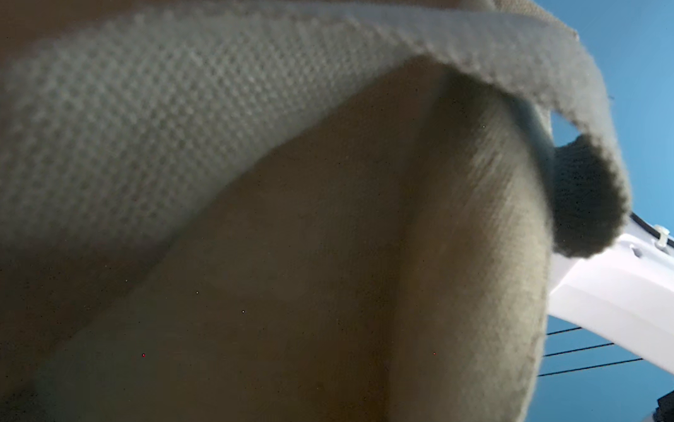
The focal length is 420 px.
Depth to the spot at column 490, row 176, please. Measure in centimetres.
Somewhere near 6.2 centimetres.
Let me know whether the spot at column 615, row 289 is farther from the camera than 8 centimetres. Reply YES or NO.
YES.
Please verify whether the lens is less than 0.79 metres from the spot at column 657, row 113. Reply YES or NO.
YES.
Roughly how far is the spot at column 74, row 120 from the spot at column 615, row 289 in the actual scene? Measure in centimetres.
approx 21.5 centimetres
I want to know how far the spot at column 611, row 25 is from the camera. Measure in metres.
It's about 0.472 metres away.
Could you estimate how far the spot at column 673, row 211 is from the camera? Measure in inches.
I'd say 19.8 inches.
